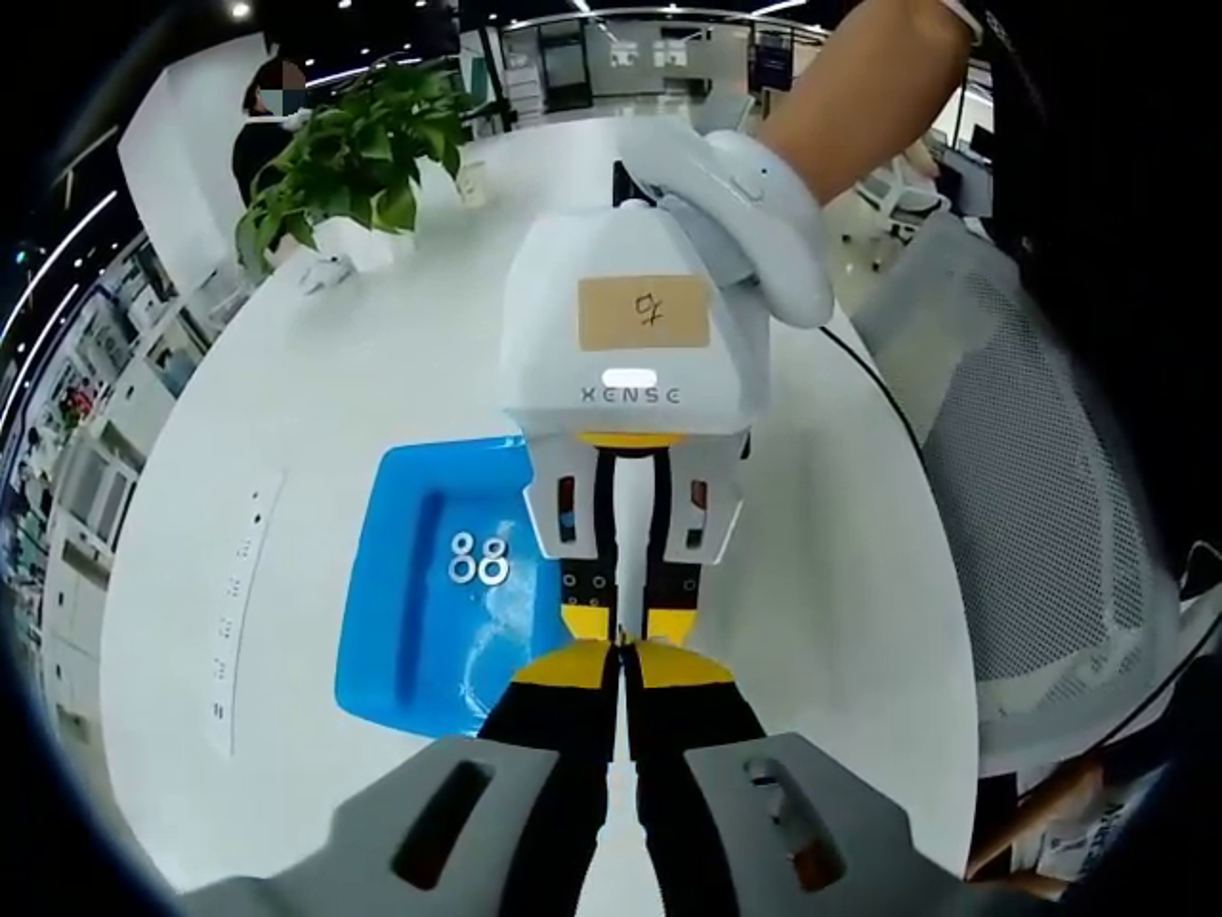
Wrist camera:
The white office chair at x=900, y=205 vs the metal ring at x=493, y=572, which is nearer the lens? metal ring
